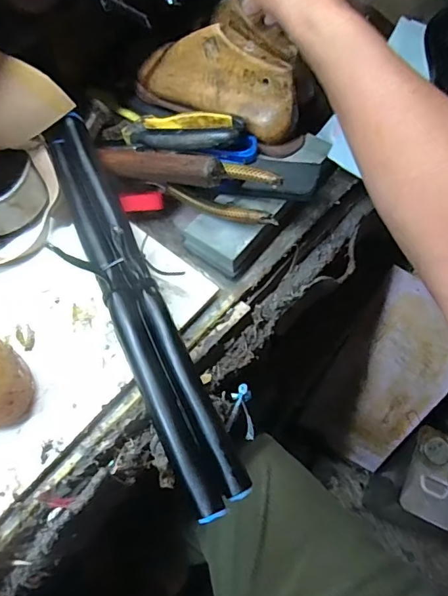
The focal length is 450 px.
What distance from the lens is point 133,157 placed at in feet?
1.393

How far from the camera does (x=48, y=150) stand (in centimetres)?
44.9

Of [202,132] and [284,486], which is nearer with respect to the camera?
[202,132]

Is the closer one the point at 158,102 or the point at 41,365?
the point at 41,365

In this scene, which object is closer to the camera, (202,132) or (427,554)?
(202,132)

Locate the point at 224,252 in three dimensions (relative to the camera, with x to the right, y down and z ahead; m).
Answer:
(0.001, -0.042, 0.427)

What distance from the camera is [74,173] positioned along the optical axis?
0.432 meters

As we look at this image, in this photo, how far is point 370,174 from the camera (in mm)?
334

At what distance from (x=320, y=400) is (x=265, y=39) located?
26.68 inches

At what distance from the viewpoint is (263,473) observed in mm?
526

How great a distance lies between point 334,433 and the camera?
37.91 inches

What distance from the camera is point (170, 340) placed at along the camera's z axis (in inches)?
15.04

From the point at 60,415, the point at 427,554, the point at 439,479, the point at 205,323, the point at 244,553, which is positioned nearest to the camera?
the point at 60,415

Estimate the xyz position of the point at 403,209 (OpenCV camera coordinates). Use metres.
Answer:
(0.124, -0.061, 0.316)

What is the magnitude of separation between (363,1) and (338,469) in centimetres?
87.4

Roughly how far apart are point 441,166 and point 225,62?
0.266 meters

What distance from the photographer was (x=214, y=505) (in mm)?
339

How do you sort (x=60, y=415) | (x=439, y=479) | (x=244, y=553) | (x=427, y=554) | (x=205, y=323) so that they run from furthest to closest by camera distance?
(x=427, y=554) > (x=439, y=479) > (x=244, y=553) > (x=205, y=323) > (x=60, y=415)

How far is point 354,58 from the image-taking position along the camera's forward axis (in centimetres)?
32.1

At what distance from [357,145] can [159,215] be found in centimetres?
22.4

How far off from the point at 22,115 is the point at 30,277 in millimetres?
149

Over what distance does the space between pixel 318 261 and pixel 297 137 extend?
0.446 ft

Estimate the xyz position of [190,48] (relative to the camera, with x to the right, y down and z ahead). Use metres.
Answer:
(-0.035, -0.259, 0.475)
